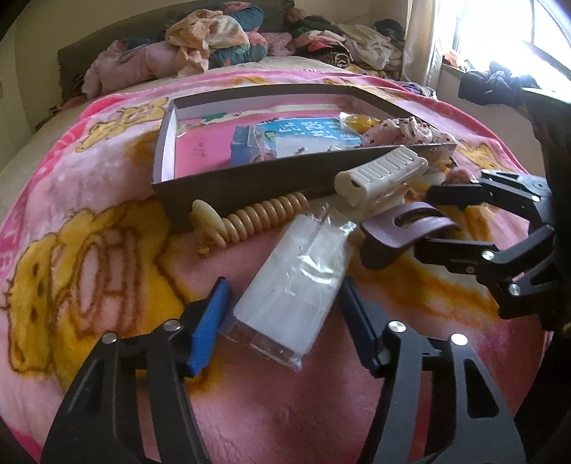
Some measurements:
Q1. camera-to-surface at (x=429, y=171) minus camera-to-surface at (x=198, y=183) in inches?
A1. roughly 3.2 in

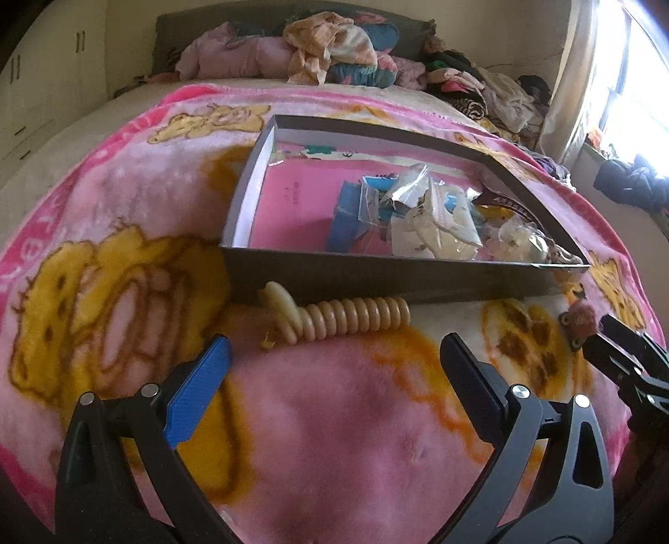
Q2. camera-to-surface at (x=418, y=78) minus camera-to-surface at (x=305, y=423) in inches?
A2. roughly 45.9 in

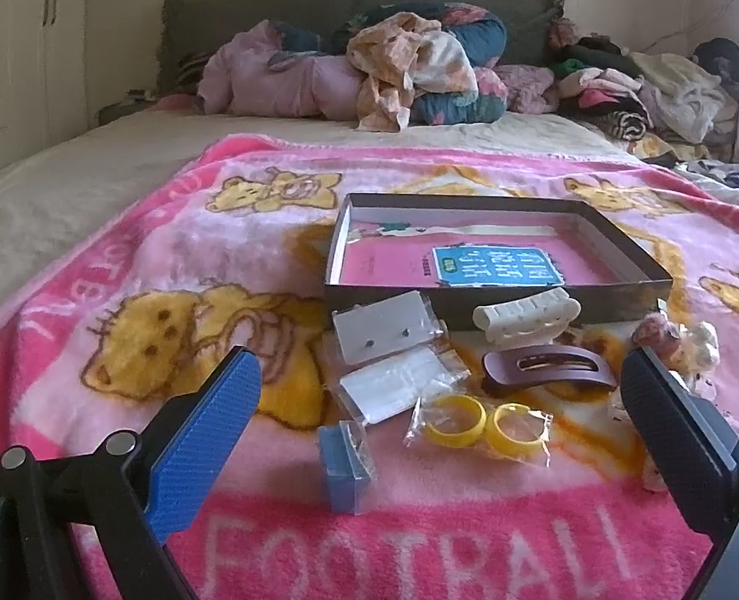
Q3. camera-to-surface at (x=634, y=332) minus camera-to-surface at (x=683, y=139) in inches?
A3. roughly -44.2 in

